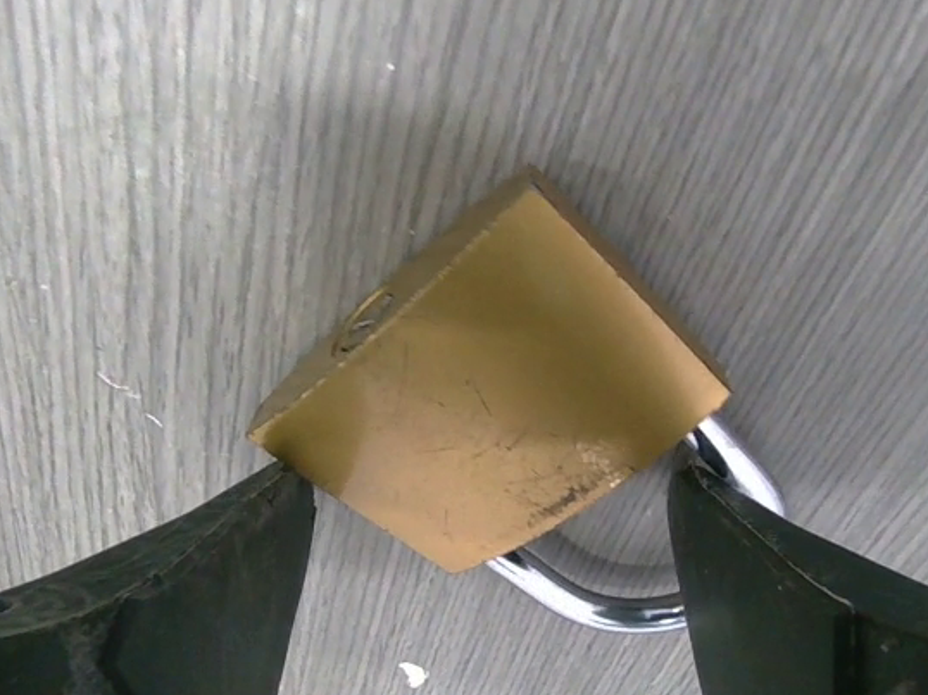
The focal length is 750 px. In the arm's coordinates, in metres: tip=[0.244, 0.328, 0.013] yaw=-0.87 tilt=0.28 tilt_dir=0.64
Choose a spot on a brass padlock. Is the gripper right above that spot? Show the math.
Brass padlock: at (513, 378)
Spot straight below the gripper: (489, 473)
Gap right in the image ≈ 0.004 m
Gap up in the image ≈ 0.036 m
Image right, in the arm's axes = (cos(yaw), sin(yaw)) = (cos(-0.87), sin(-0.87)) = (0.645, -0.764)
Image up, in the arm's axes = (-sin(yaw), cos(yaw)) = (0.764, 0.645)
Move = gap right × image right + gap up × image up = 0.004 × (0.645, -0.764) + 0.036 × (0.764, 0.645) = (0.030, 0.020) m
New position = tip + move = (0.244, 0.328) + (0.030, 0.020) = (0.274, 0.348) m
Length of the move = √(0.030² + 0.020²) = 0.036 m
Lined up (within 0.02 m)? 0.036 ≥ 0.02, so no
